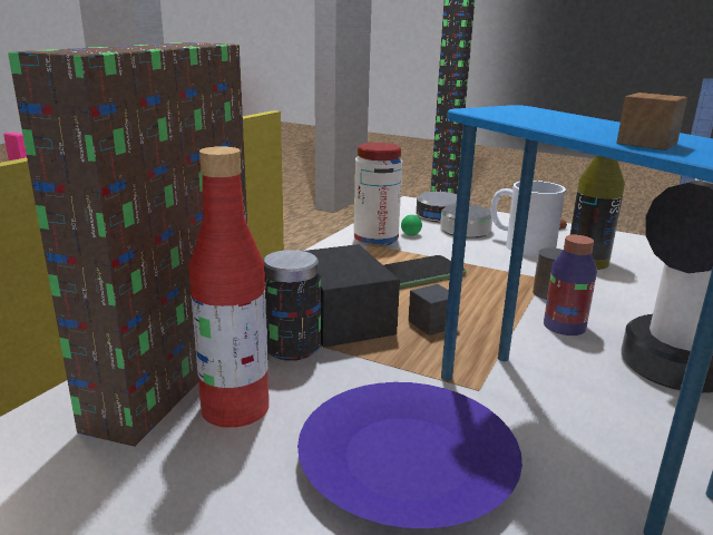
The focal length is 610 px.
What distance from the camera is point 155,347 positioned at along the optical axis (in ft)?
1.661

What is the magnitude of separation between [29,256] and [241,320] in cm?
51.9

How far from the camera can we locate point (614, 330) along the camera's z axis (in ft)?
2.312

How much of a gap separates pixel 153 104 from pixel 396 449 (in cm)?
32.9

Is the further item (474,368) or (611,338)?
(611,338)

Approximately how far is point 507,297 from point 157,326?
1.086 ft

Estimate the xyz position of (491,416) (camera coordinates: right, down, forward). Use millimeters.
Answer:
(115, 127, 520)

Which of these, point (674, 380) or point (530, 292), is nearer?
point (674, 380)

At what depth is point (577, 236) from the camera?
68.0 centimetres

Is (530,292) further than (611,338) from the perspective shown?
Yes

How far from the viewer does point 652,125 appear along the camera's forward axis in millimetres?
378

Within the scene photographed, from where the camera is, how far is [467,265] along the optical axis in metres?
0.878

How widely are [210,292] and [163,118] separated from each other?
0.458 ft

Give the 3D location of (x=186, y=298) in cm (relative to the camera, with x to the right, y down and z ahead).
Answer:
(-15.1, 2.7, 54.4)

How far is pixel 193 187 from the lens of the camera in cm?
53.1

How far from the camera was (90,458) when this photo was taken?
1.586 ft

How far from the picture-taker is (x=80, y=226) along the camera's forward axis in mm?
432
